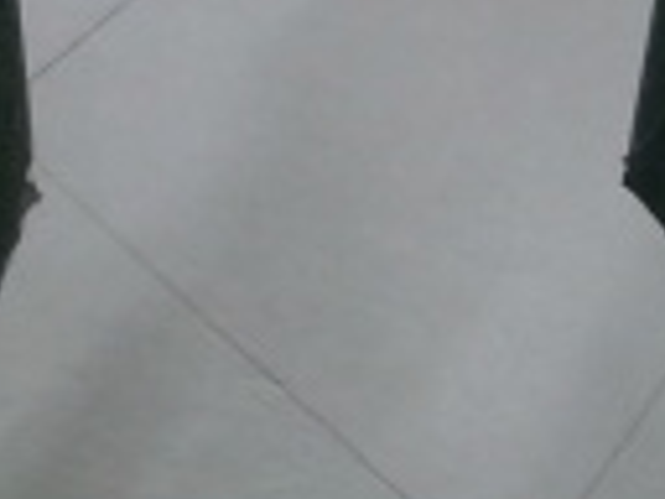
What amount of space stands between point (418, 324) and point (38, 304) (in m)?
0.049

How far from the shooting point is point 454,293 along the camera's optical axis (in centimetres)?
15.1

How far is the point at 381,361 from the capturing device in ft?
0.479

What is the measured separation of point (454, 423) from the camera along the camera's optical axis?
0.145 metres

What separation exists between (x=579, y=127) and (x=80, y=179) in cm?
7.2

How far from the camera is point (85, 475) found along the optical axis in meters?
0.134

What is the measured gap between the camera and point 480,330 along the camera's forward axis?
15.0 cm

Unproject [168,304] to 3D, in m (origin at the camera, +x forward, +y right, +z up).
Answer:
(0.144, -0.021, -0.007)

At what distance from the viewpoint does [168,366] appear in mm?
141

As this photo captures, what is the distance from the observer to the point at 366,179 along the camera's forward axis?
0.511ft

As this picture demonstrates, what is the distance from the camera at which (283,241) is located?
15.0 cm

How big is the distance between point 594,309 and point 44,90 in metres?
0.080

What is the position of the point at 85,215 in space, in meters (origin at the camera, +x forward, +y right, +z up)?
(0.147, -0.033, 0.005)

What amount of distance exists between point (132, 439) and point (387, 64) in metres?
0.065

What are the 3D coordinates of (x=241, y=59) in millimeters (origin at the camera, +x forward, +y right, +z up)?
(160, -13, 27)

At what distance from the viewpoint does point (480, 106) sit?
163 millimetres

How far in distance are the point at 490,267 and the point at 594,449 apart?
26 millimetres
